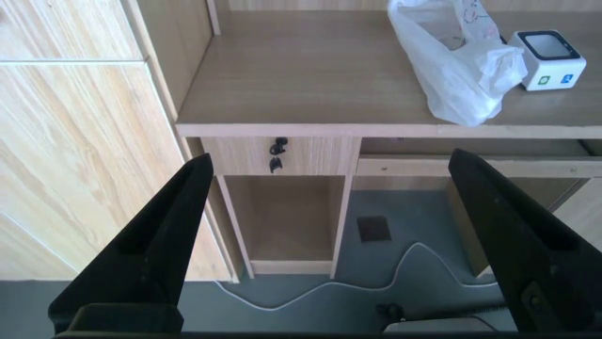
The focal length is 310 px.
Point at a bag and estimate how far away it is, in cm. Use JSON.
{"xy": [468, 69], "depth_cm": 44.2}
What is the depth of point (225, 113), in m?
0.502
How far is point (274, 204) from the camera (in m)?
1.036
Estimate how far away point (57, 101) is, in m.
0.446
